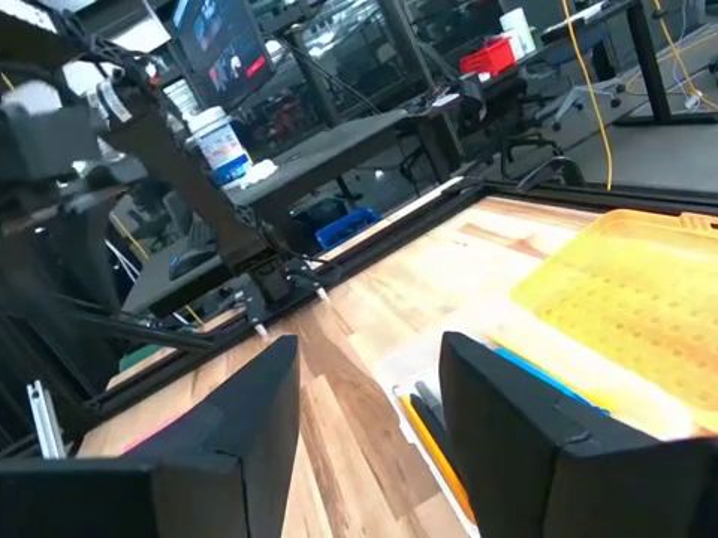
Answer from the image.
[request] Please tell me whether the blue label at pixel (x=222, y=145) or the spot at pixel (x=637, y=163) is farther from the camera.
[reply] The farther one is the spot at pixel (x=637, y=163).
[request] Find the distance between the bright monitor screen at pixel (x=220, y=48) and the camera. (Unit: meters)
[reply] I'd estimate 1.166 m.
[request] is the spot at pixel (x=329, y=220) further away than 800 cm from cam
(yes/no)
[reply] No
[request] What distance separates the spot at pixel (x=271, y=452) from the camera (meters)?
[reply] Its depth is about 0.071 m.
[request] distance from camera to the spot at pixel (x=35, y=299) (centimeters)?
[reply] Roughly 29.7 cm from the viewpoint.
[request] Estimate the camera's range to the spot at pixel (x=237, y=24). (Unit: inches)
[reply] 41.4 in.
